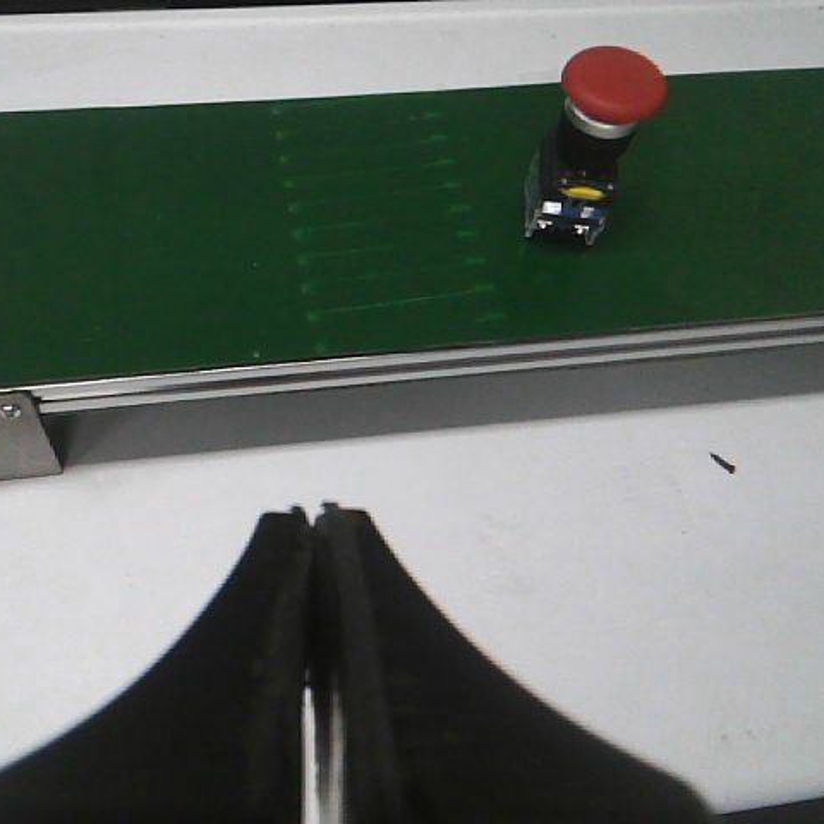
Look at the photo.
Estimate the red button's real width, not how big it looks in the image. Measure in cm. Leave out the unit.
3.8
